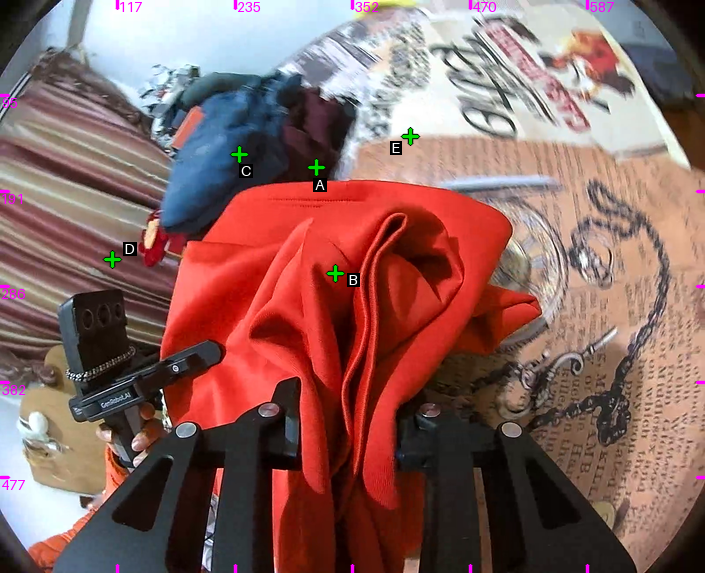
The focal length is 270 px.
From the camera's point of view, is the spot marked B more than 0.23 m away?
No
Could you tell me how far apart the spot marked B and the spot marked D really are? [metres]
1.862
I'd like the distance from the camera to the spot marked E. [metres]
0.238
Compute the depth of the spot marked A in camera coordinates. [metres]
0.297
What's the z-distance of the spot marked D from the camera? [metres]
1.242
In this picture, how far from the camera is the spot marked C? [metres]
0.237
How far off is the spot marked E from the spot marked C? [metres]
0.175
